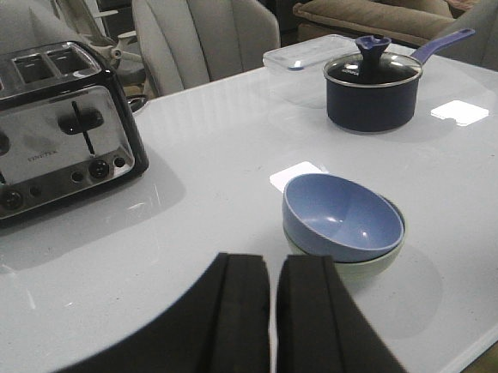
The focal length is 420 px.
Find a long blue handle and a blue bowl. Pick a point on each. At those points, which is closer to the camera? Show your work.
Long blue handle: pixel (422, 53), depth ~ 79.8 cm
Blue bowl: pixel (335, 218), depth ~ 51.6 cm
Depths: 51.6 < 79.8
Closer to the camera: blue bowl
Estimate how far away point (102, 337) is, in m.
0.431
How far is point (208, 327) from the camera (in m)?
0.079
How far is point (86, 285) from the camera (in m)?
0.492
